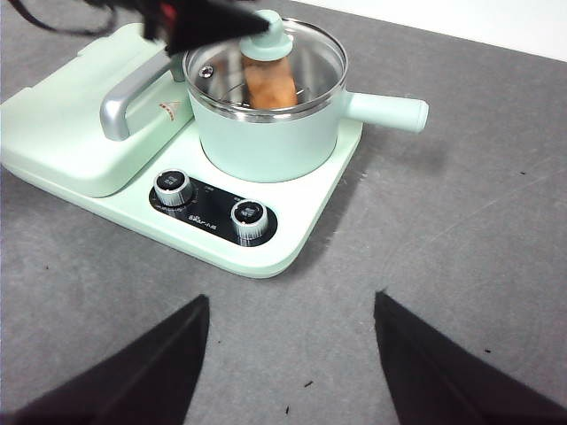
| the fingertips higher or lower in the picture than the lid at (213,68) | lower |
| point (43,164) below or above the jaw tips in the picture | above |
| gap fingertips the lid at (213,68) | 0.345 m |
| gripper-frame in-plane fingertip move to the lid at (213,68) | left by 0.078 m; up by 0.060 m |
